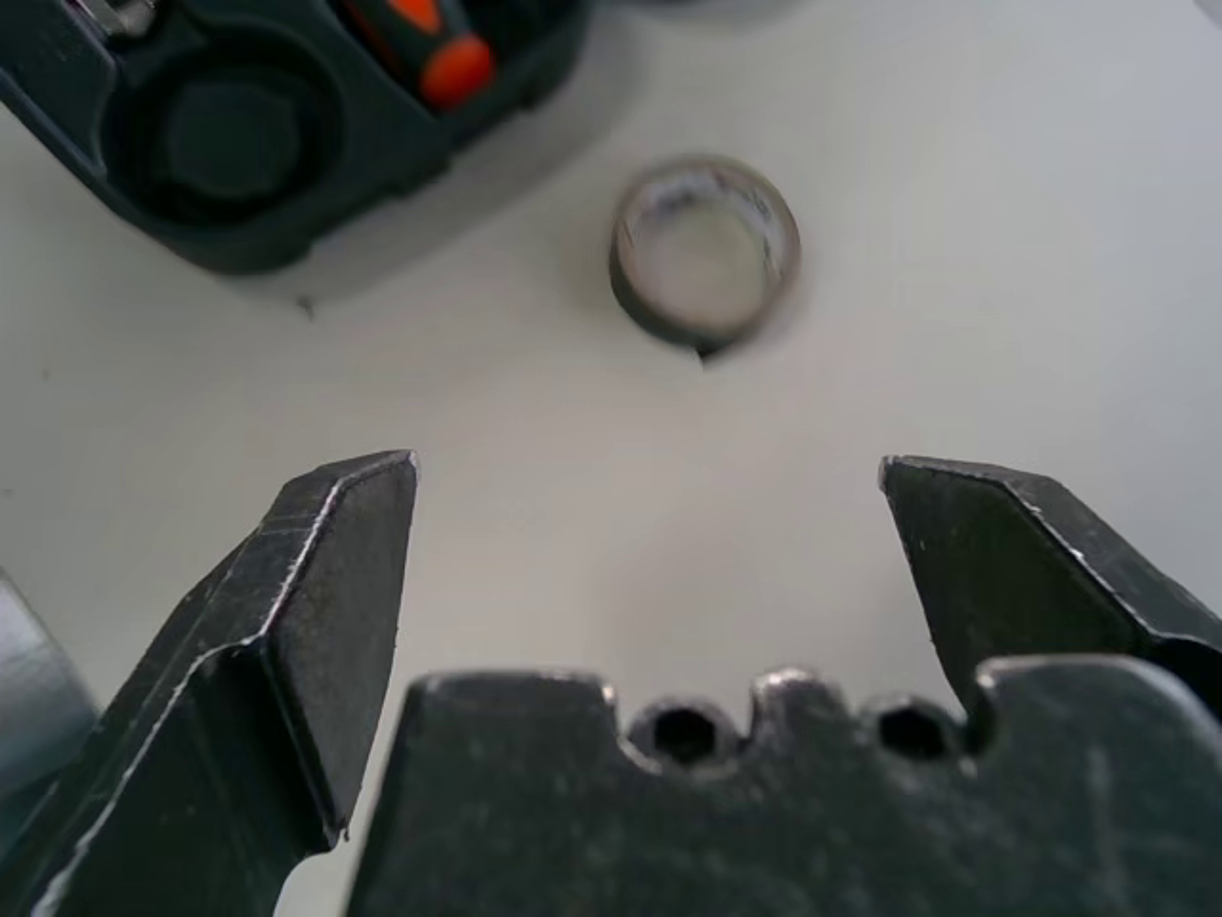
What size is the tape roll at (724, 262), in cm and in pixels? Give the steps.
True size ≈ 5.2 cm
Edges: (619, 210), (785, 293)
Size in the image = sqrt((785 - 619)^2 + (293 - 210)^2) = 186 px
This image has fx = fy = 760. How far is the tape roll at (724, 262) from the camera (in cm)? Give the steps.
Distance = focal length * true size / size in the image = 760 * 5.2 / 186 = 21.2 cm
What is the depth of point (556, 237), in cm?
21.5
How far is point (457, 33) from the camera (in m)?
0.20
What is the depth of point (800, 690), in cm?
5.7
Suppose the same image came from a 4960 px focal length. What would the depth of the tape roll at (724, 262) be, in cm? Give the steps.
Distance = focal length * true size / size in the image = 4960 * 5.2 / 186 = 138.7 cm
